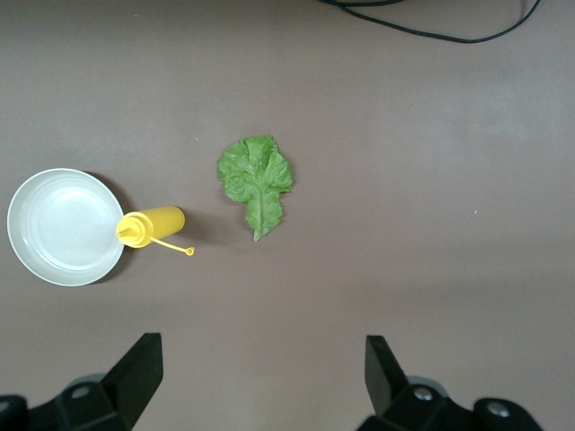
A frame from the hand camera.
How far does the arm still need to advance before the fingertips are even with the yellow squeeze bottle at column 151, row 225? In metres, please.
0.301 m

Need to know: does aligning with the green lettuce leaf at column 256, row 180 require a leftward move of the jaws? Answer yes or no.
yes

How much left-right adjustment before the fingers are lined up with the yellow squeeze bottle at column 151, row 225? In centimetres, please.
left 17.0 cm

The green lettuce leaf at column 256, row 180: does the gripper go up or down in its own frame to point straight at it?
up

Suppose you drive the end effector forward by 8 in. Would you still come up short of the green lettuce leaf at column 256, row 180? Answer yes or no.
yes

